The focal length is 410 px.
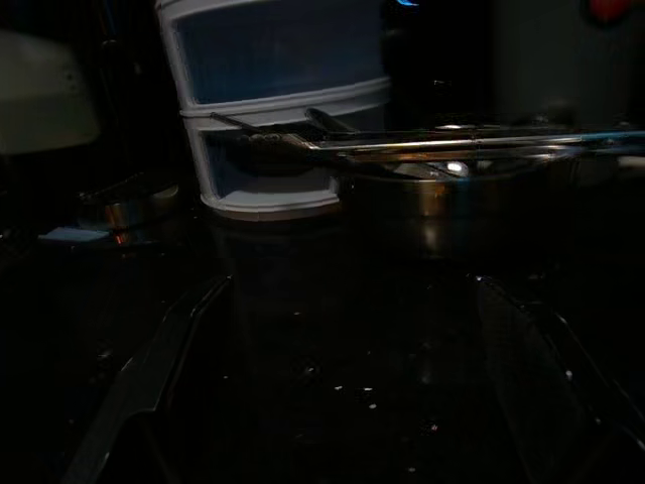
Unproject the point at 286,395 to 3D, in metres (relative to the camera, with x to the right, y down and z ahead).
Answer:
(-0.017, 0.077, 0.203)

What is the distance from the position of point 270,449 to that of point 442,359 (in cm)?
9.9

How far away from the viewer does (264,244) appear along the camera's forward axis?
372mm

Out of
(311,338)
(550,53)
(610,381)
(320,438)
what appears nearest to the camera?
(610,381)

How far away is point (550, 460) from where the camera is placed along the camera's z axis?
70 millimetres

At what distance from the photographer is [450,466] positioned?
15.4cm

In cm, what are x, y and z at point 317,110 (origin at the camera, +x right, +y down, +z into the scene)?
(-0.1, -11.9, 34.8)

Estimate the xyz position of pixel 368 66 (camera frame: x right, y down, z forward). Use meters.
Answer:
(0.054, -0.199, 0.434)

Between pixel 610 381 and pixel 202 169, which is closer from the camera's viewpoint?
pixel 610 381

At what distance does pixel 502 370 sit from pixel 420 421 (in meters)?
0.101

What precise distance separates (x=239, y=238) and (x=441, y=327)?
22.4 cm

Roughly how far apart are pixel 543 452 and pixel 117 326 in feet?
0.877

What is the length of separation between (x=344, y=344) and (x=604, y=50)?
12.75 inches

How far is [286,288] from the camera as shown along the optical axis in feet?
0.966

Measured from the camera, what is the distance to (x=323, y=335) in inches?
9.50

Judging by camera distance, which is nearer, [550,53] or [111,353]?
[111,353]

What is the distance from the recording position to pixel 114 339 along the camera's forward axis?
0.844 feet

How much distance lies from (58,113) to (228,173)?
0.217 meters

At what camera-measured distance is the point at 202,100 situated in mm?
394

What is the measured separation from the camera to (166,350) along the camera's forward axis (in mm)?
72

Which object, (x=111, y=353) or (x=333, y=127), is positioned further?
(x=333, y=127)

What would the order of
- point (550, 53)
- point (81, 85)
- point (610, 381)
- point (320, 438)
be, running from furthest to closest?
point (81, 85) → point (550, 53) → point (320, 438) → point (610, 381)

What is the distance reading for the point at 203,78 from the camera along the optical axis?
39.2cm
